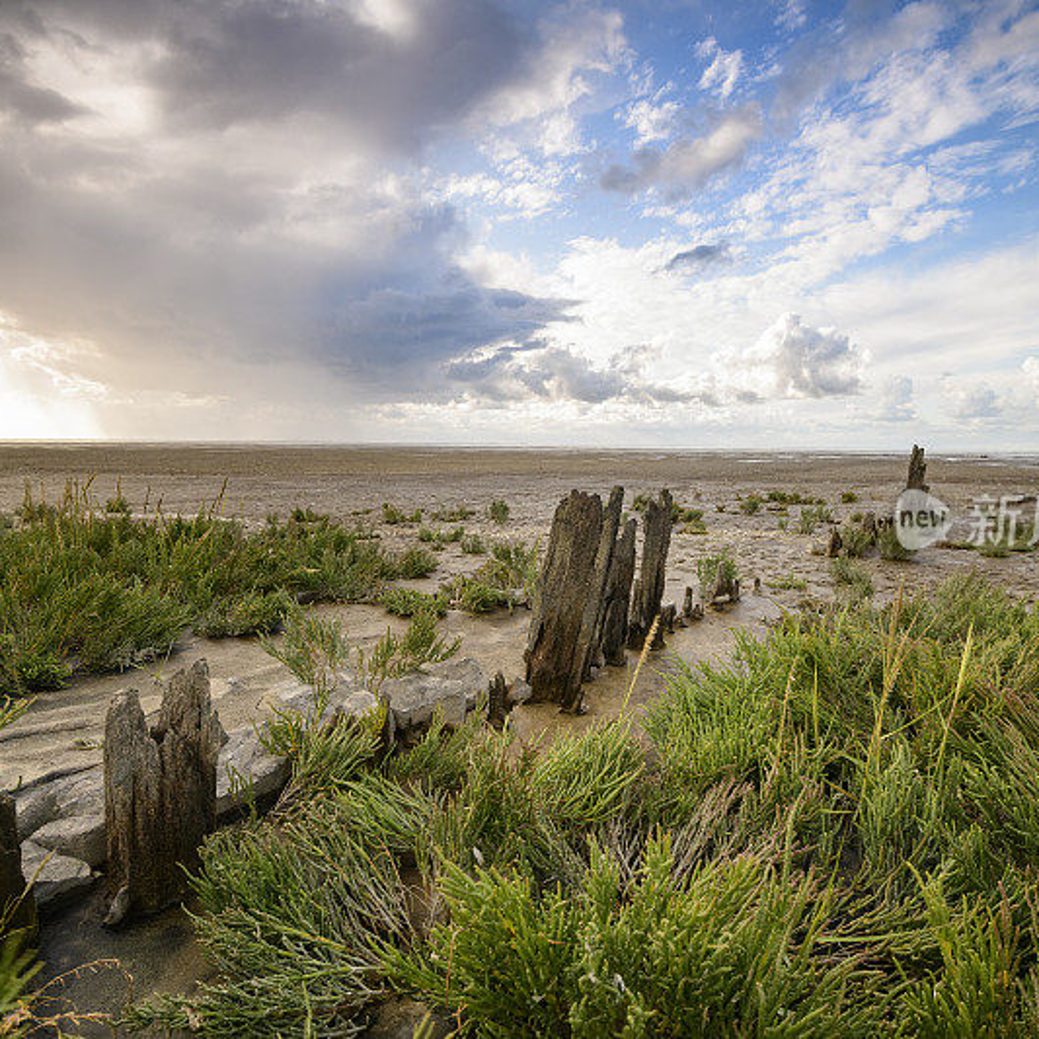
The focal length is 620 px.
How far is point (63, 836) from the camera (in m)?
2.377
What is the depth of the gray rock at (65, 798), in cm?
256.8
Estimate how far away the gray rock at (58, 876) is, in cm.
227.5
